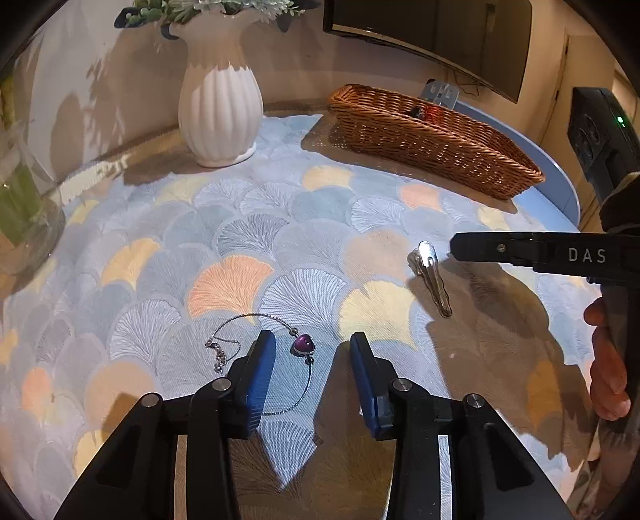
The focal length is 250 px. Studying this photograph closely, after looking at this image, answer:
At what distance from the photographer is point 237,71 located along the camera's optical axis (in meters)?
0.166

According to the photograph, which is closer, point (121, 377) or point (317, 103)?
point (121, 377)

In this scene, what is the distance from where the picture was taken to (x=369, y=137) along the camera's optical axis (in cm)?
24.7

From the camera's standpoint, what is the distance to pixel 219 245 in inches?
6.63

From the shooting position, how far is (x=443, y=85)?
1.102ft

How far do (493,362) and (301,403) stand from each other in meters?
0.124

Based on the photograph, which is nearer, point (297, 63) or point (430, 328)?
point (430, 328)

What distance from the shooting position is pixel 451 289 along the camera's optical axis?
0.511ft

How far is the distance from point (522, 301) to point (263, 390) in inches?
8.06

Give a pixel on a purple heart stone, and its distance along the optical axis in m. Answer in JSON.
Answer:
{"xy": [302, 345], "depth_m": 0.129}

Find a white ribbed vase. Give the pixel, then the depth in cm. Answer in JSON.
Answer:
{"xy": [218, 107], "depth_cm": 17.9}

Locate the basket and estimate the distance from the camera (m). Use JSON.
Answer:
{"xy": [432, 135], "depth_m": 0.206}

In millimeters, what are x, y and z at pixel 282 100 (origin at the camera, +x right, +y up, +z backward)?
(-54, 286, -333)

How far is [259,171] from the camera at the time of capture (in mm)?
231

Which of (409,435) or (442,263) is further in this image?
(442,263)

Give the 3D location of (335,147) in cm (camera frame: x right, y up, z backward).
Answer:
(2.6, 15.6, -27.7)

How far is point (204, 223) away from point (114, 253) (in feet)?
0.290

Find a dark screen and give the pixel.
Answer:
[432,36]

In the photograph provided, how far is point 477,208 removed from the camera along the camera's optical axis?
22.5cm

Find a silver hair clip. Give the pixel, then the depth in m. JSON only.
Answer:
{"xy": [430, 277], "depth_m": 0.160}

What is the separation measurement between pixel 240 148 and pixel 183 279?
16.0cm

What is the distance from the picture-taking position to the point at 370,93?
0.323m
